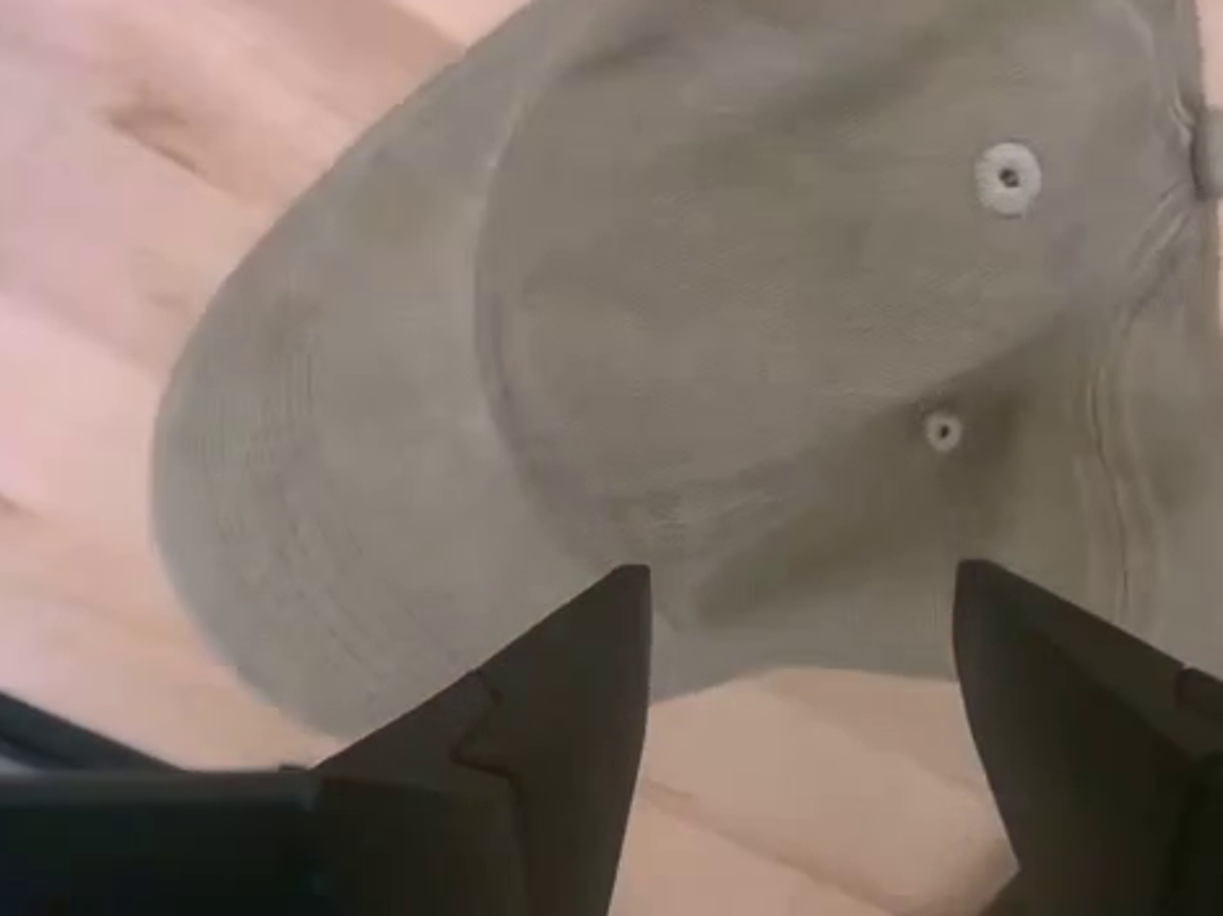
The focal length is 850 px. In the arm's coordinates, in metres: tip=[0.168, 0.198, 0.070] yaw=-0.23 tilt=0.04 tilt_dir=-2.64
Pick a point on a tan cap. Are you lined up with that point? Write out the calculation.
Tan cap: at (737, 344)
Going straight down, the gripper lands at: (798, 493)
Offset right in the picture ≈ -0.011 m
Offset up in the picture ≈ 0.024 m
Picture right, in the arm's axes = (cos(yaw), sin(yaw)) = (cos(-0.23), sin(-0.23)) = (0.974, -0.228)
Picture up, in the arm's axes = (-sin(yaw), cos(yaw)) = (0.228, 0.974)
Move = offset right × picture right + offset up × picture up = -0.011 × (0.974, -0.228) + 0.024 × (0.228, 0.974) = (-0.005, 0.026) m
New position = tip + move = (0.168, 0.198) + (-0.005, 0.026) = (0.163, 0.224) m
Length of the move = √((-0.005)² + 0.026²) = 0.026 m
Lined up (within 0.02 m)? 0.026 ≥ 0.02, so no
